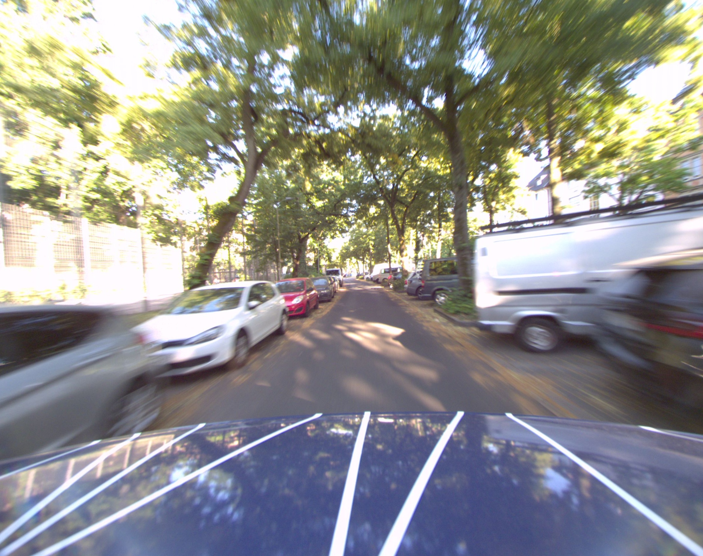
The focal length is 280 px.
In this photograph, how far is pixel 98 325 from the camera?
9.34ft

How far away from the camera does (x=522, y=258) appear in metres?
4.41

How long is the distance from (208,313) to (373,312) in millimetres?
6283

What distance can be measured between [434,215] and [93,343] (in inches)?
1108

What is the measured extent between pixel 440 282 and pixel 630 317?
8.15m

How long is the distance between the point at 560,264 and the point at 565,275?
19 centimetres

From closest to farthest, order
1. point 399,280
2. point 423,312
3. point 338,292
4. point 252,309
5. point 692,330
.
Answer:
point 692,330 < point 252,309 < point 423,312 < point 399,280 < point 338,292

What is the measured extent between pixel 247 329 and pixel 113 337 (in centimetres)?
250

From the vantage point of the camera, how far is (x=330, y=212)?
85.5ft

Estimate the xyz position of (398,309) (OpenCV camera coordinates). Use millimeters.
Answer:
(2056, 1338, 11710)

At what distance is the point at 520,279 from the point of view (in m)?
4.42

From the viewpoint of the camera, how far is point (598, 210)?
36.0 meters

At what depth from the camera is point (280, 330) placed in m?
7.22

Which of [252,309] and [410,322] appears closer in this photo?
[252,309]

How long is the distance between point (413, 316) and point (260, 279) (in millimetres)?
18448

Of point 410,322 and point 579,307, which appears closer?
point 579,307

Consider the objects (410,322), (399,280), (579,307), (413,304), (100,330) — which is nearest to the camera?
(100,330)

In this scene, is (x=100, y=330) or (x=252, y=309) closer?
(x=100, y=330)

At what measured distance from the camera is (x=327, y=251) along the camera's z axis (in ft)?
161

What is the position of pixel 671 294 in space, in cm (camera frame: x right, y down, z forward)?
(270, 14, 216)

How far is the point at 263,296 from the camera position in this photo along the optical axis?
665 centimetres

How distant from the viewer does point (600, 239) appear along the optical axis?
12.7 ft

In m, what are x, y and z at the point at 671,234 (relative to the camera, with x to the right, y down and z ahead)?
(4.38, -0.59, 3.50)
